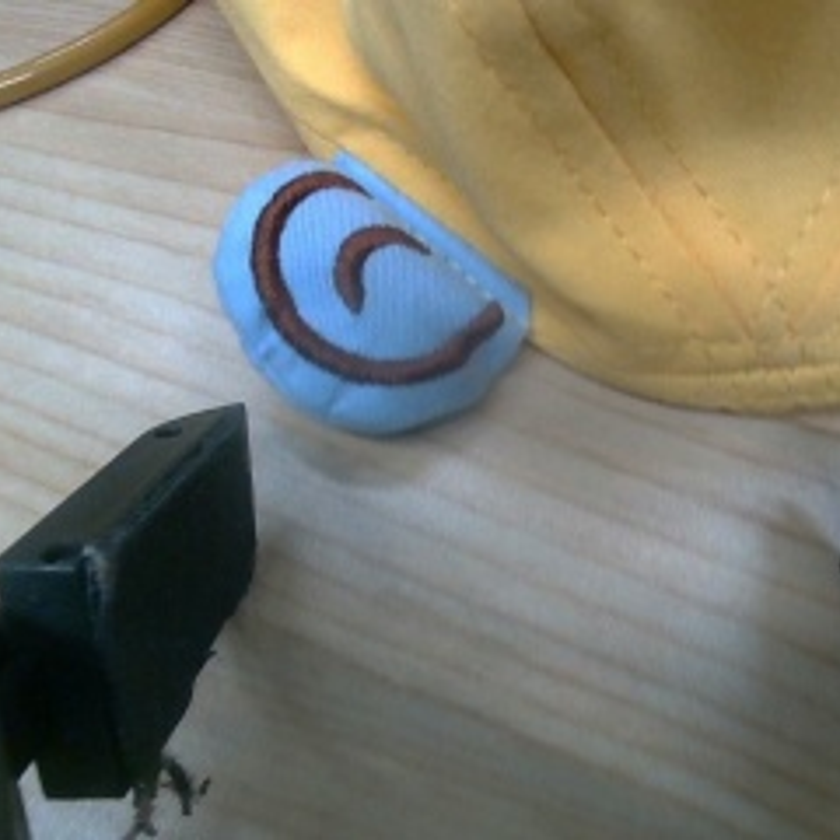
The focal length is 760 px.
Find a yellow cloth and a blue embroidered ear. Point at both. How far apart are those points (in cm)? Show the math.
Yellow cloth: at (834, 201), depth ≈ 8.8 cm
Blue embroidered ear: at (376, 313), depth ≈ 10.2 cm
Difference across the image ≈ 5.6 cm
Depth difference = 10.2 − 8.8 = 1.4 cm
Distance = √(difference across the image² + depth difference²) = √(5.6² + 1.4²) = 5.8 cm
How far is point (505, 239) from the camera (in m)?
0.101
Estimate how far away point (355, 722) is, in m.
0.094
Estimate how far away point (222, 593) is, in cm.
8.3
